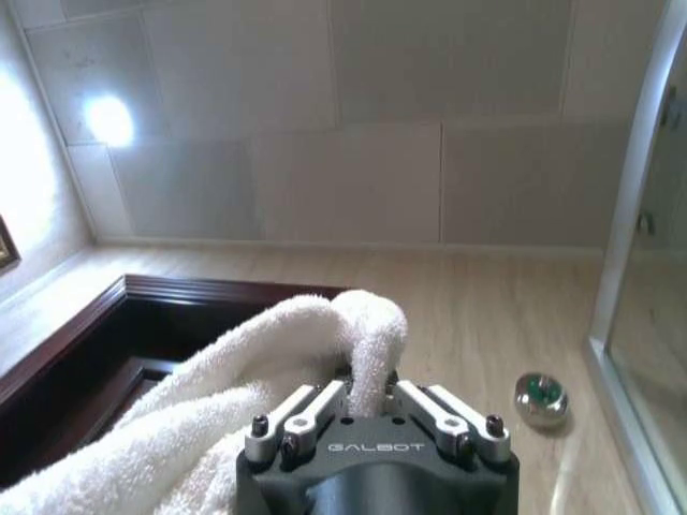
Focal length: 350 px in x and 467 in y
Question: Please report the distance between the lens and the surface at (206,58).
Answer: It's roughly 1.06 meters from the lens.

Question: Estimate the distance between the camera and the surface at (32,134).
Answer: Depth: 1.24 meters.

Question: I want to know how far the surface at (505,256) is from the camera.
Answer: Somewhere near 1.02 meters.

Question: does the surface at (310,85) sit further than 0.5 meters away from the lens
Answer: yes

Question: What's the spatial distance between the surface at (26,353) and the surface at (310,85)?
Answer: 0.98 meters

Question: Is the camera more than 3 meters away from the surface at (148,275)?
Answer: no

Question: At what distance from the camera does the surface at (223,108) appear?
Answer: Its depth is about 1.10 meters.

Question: Straight-line distance, the surface at (223,108) to the surface at (505,256)?
Answer: Best guess: 0.94 meters.

